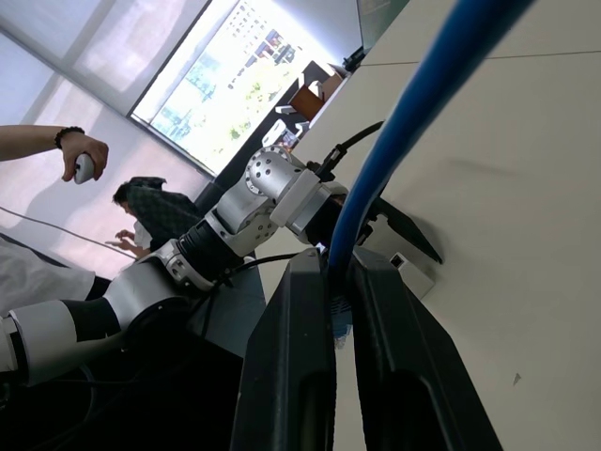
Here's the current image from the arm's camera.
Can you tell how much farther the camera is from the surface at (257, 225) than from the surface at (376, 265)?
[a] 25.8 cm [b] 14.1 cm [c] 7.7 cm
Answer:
[a] 25.8 cm
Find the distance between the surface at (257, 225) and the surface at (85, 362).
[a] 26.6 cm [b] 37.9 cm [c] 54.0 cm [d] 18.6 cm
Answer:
[d] 18.6 cm
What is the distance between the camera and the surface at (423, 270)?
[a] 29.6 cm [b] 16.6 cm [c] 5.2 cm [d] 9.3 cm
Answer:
[a] 29.6 cm
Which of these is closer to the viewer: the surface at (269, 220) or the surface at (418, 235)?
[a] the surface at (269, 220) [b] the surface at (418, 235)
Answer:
[b] the surface at (418, 235)
